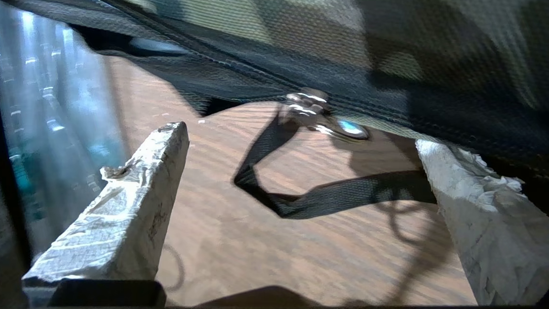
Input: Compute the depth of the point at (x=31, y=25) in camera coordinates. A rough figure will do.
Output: Approx. 14 inches.
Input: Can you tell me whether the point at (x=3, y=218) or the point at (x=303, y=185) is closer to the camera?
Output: The point at (x=303, y=185).
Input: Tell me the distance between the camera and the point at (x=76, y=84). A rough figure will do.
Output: Approx. 14 inches.
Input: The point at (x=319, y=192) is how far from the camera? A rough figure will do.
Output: Approx. 11 inches.
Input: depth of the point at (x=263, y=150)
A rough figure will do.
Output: Approx. 12 inches.
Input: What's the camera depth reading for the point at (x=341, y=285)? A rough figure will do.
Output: Approx. 12 inches.
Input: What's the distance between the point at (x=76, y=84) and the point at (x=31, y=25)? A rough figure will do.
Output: Approx. 3 inches.
